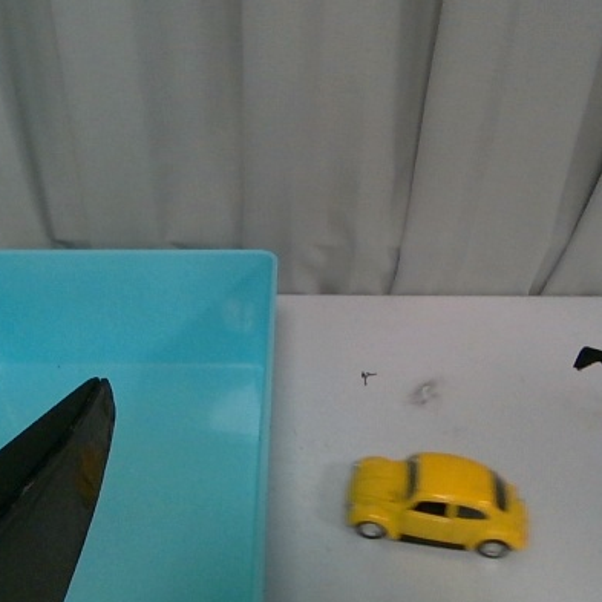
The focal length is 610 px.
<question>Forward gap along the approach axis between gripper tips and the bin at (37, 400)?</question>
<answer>26.0 centimetres.</answer>
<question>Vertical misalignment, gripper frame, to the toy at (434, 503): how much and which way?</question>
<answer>22.9 centimetres down.</answer>
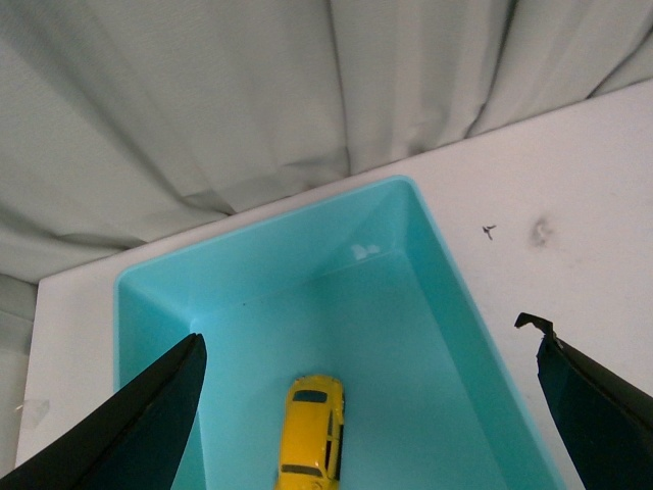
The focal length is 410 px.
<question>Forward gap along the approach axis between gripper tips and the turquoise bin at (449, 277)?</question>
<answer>15.9 centimetres.</answer>
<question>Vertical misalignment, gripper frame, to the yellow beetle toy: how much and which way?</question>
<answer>18.9 centimetres down.</answer>
